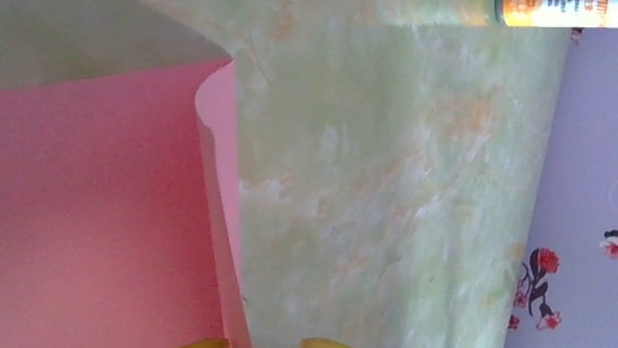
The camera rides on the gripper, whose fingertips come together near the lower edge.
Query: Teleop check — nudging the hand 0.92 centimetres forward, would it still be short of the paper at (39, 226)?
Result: Yes
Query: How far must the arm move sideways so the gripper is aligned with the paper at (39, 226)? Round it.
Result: To line the gripper up with the paper at (39, 226), it needs to move 5 centimetres to the left.
